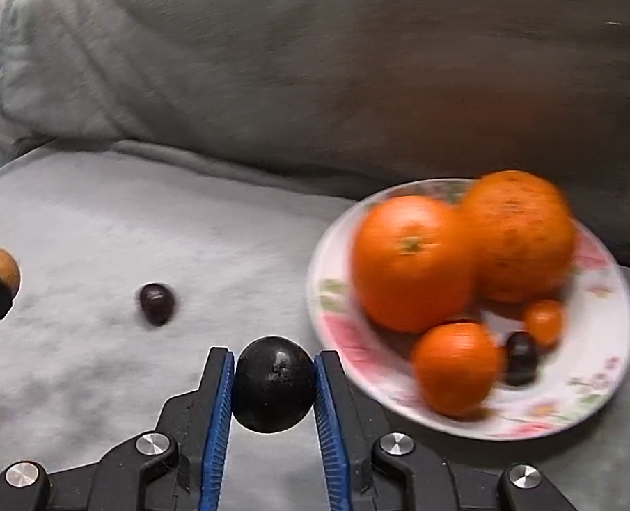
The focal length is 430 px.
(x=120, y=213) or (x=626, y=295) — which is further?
(x=120, y=213)

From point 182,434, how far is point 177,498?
0.017 meters

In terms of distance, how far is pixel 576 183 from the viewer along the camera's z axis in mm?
236

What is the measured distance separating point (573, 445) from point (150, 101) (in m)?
0.387

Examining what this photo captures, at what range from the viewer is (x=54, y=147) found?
16.65 inches

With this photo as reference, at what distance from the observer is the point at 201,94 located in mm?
305

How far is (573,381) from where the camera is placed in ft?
0.563

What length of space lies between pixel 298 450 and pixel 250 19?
252 mm

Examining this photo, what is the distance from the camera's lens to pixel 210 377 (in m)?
0.101

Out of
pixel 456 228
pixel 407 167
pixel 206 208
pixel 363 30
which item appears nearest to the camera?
pixel 456 228

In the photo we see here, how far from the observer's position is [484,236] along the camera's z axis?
0.208 metres

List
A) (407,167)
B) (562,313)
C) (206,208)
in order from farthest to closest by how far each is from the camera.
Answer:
(206,208), (407,167), (562,313)

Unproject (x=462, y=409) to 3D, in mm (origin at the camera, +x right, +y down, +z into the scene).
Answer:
(59, 59, 153)

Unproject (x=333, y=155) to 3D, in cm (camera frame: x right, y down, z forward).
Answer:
(1.4, -7.0, 29.6)

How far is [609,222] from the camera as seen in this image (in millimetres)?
238

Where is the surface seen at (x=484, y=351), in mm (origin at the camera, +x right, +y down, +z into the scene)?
(65, 36, 151)

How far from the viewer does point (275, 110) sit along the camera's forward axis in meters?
0.286

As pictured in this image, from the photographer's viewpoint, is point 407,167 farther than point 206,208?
No

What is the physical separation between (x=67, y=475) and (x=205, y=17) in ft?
0.925

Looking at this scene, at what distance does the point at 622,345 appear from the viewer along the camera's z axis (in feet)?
0.563

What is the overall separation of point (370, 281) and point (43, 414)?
0.621ft

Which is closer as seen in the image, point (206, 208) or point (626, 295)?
point (626, 295)

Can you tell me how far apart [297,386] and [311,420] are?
0.092 m
